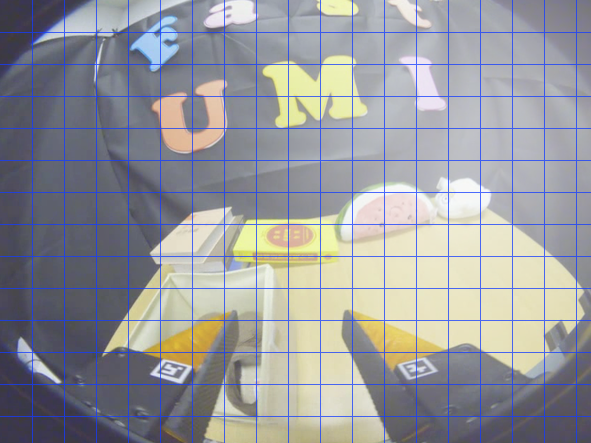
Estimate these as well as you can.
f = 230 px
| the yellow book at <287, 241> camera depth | 0.584 meters |
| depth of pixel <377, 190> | 0.612 meters |
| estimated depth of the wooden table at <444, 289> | 0.376 meters |
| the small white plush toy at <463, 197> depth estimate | 0.546 meters |
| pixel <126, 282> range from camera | 0.780 meters |
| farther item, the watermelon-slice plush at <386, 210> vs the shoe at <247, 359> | the watermelon-slice plush |
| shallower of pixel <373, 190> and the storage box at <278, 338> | the storage box at <278, 338> |
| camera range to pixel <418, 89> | 0.659 meters |
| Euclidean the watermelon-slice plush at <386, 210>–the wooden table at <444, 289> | 0.290 meters |
